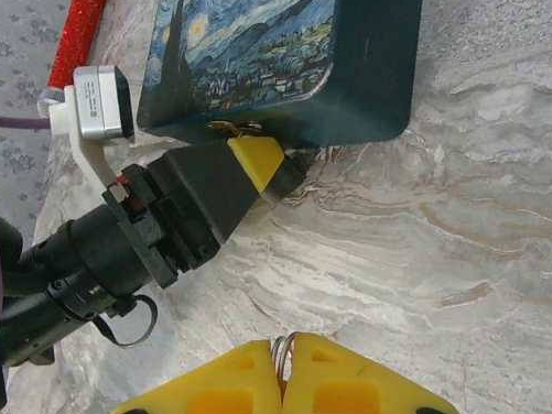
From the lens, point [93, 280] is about 8.7 in away.
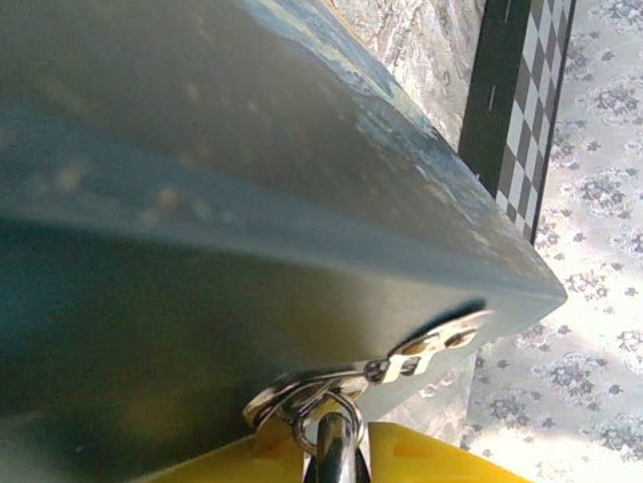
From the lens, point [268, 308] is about 2.4 in away.
